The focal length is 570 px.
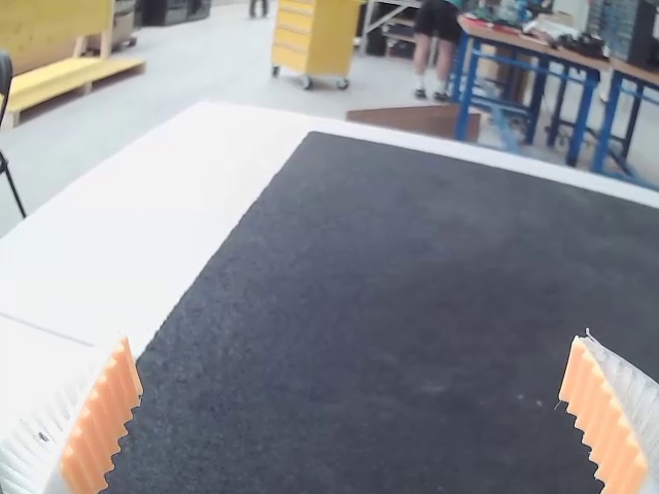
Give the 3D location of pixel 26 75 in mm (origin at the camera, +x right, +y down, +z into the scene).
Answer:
(-2754, -1523, 3743)

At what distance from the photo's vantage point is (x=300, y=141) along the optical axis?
0.90 m

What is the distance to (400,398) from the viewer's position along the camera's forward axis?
0.40 m

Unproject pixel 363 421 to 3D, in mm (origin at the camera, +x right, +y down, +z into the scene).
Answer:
(6, 112, 376)

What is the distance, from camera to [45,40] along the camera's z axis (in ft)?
12.76

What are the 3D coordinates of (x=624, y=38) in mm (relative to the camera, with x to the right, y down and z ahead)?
(1453, -1180, 2519)

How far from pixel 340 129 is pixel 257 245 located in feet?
1.58

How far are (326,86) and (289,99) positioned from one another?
2.108 feet

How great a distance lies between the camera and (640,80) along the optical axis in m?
2.66

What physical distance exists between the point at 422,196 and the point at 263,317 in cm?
36.7

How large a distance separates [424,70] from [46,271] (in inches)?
185.14

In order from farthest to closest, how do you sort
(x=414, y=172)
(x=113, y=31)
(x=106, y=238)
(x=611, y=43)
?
(x=113, y=31) > (x=611, y=43) > (x=414, y=172) > (x=106, y=238)

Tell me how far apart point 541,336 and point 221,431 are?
30.5cm

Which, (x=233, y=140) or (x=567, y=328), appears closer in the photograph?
(x=567, y=328)

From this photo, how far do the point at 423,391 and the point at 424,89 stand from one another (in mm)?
4733

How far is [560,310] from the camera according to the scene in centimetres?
54.7

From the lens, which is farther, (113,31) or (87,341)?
(113,31)

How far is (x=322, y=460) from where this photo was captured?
1.112 feet

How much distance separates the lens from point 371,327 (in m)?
0.48

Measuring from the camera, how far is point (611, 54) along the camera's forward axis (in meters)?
2.72

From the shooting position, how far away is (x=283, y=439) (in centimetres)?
34.9

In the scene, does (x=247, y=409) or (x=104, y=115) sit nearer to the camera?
(x=247, y=409)

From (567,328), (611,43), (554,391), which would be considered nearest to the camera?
(554,391)
